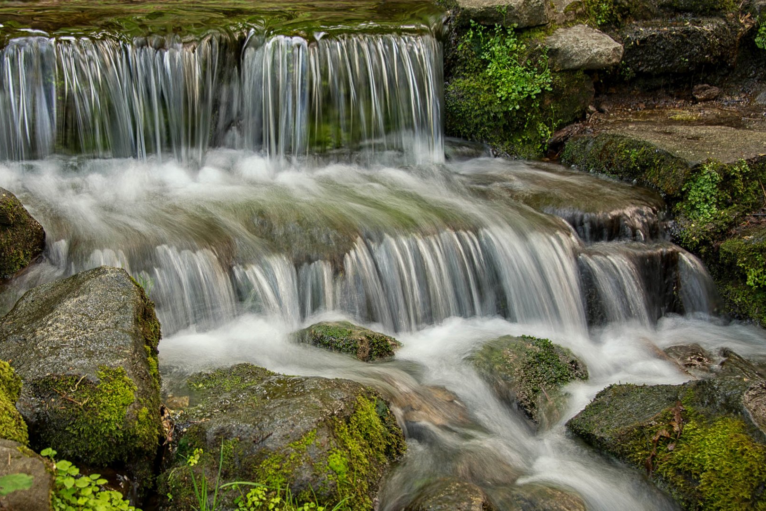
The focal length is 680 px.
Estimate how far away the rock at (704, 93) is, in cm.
928.9
